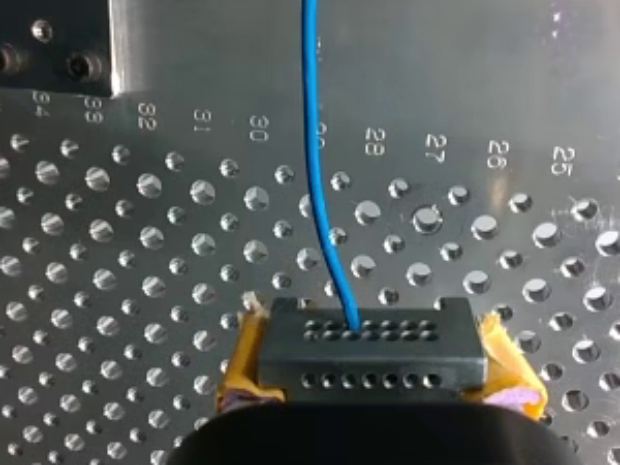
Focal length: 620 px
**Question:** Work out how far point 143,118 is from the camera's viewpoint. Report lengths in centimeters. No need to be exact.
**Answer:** 22 centimeters

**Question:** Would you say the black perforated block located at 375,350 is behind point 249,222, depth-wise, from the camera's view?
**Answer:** No

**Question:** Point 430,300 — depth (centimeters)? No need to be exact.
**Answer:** 22 centimeters

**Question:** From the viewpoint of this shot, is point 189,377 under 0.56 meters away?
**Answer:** Yes

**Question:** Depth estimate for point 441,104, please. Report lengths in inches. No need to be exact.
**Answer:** 8 inches

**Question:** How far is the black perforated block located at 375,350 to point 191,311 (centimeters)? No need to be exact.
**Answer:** 15 centimeters

